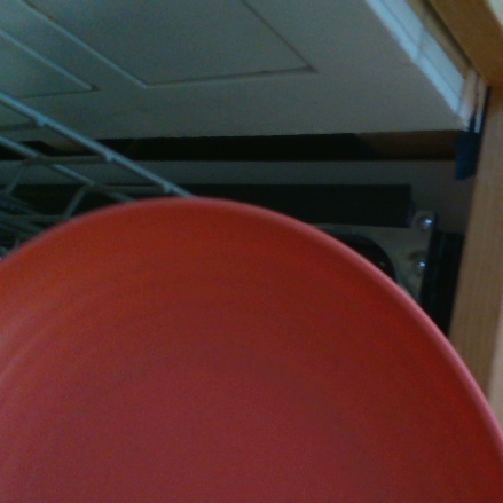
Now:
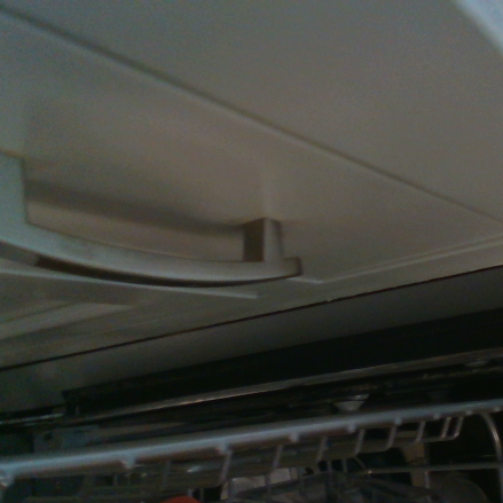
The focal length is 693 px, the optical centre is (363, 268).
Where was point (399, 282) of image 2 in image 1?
[234, 128]
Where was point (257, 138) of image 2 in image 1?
out of view
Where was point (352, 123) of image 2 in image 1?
out of view
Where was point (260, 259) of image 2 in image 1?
out of view
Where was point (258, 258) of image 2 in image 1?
out of view
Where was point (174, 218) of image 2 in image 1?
out of view
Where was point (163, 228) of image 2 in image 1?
out of view
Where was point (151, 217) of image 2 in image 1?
out of view
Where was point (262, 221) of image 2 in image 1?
out of view
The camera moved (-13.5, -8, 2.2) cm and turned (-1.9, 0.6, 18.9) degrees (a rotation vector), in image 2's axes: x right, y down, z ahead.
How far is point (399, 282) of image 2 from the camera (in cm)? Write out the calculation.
Same point in image 1: (234, 128)
Lens distortion: small
Without the rotation = (234, 128) rotated by (1.9, -0.6, -18.9) degrees = (183, 155)
Shift in x = 183 - 399 = -216 px
Pixels from centre = 183 - 363 = -180 px
Depth = (focal length × move right - pixels from centre × move ahead) / shift = (693 × (-13.5) - (-180) × 2.2) / (-216) = (-9355.5 - (-396)) / (-216) = -8959.5 / (-216) = 41.5 cm
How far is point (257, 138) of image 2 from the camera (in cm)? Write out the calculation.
Same point in image 1: out of view, so can't triangulate
Depth by eye ≈ 17.5 cm
